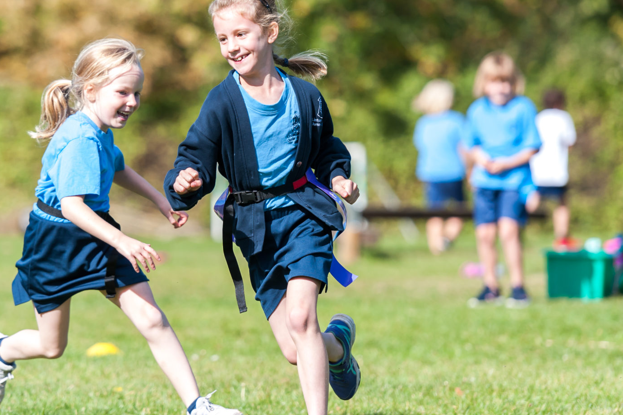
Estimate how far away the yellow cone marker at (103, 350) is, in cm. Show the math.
Opposite edges: (86, 353), (119, 349)
True span parallel to the image plane ≈ 20.8 cm
Apparent span = √((119 − 86)² + (353 − 349)²) = 33 px
Focal length ≈ 2020 px
Distance = focal length × true span ÷ apparent span = 2020 × 20.8 ÷ 33 = 1273.2 cm
